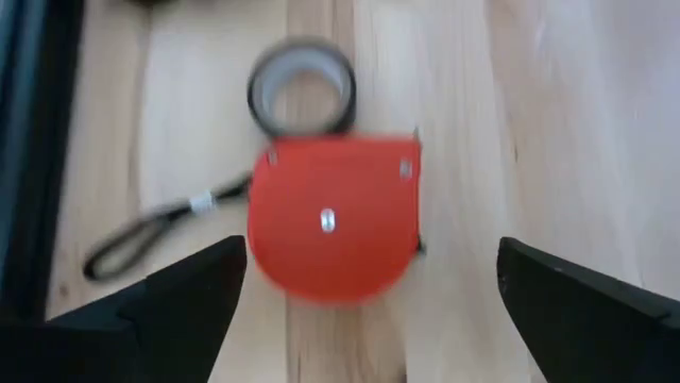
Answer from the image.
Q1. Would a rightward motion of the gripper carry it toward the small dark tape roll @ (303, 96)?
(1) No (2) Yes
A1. 1

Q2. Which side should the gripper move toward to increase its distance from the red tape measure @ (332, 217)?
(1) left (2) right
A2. 2

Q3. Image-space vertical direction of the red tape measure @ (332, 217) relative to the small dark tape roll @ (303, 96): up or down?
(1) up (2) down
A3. 2

